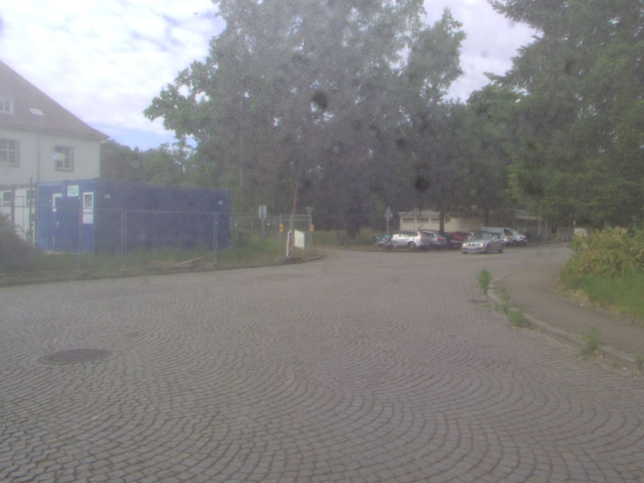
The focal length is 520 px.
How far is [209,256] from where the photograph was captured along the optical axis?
21718mm

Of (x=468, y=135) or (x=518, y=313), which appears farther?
(x=468, y=135)

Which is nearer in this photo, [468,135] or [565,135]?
[565,135]

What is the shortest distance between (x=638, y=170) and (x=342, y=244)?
25.1 m

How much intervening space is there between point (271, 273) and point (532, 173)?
8809 millimetres

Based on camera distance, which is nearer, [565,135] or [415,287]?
[415,287]

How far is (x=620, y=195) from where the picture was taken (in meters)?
14.0

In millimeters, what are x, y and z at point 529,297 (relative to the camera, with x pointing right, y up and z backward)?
(4862, -1253, -11742)

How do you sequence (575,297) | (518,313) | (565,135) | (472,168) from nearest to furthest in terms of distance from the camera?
(518,313) → (575,297) → (565,135) → (472,168)

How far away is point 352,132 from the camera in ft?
147

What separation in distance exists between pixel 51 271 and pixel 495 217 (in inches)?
2222

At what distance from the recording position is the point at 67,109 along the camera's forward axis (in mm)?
51912

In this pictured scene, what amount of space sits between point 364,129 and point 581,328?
120 ft

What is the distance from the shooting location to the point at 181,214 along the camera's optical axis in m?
22.6

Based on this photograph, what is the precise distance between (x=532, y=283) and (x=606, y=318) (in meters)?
5.74

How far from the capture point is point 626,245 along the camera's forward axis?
38.6ft

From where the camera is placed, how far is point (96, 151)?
51.5 meters

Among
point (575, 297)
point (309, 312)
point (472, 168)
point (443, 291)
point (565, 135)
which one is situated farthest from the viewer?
point (472, 168)

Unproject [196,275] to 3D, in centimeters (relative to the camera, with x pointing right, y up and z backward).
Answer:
(-391, -103, -1702)

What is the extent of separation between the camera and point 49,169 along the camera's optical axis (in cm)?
4863

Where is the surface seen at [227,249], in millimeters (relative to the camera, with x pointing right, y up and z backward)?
(-4123, -342, -23644)

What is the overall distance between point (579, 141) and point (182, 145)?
6530 cm

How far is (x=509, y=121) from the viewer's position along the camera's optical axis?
16.8 meters
